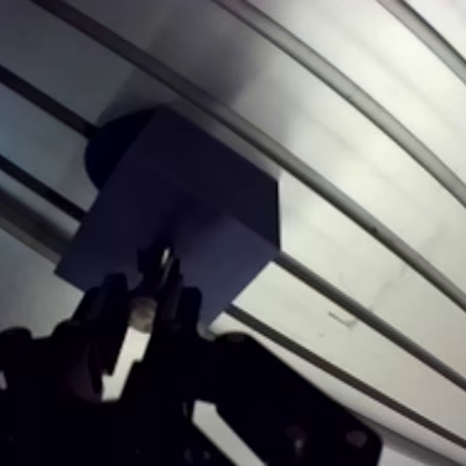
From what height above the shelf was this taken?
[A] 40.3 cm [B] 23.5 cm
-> [B] 23.5 cm
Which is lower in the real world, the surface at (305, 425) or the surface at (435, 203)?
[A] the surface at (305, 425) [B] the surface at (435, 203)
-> [B] the surface at (435, 203)
